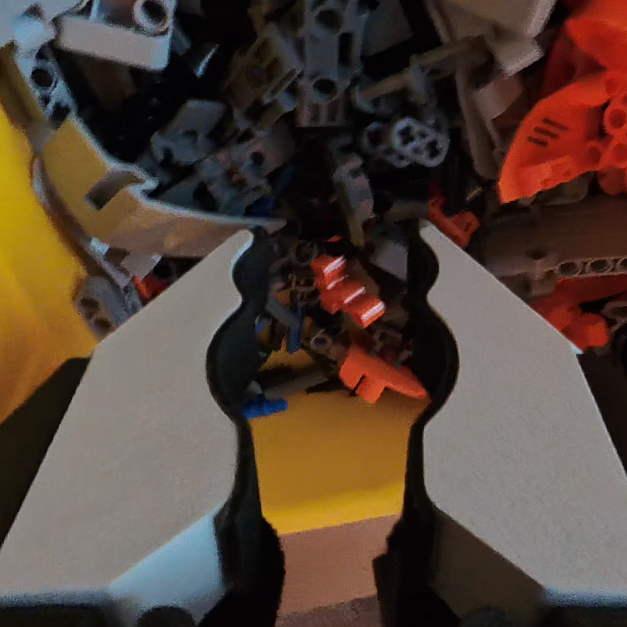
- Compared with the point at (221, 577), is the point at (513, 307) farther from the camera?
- yep
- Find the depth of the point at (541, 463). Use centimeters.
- about 7.6 centimetres
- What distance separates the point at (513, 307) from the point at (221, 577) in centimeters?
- about 6.1 centimetres
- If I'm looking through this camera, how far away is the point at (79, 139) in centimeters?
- about 13.5 centimetres
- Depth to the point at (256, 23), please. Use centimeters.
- about 12.9 centimetres
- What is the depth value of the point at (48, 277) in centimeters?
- about 15.4 centimetres
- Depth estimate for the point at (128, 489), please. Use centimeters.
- about 7.6 centimetres
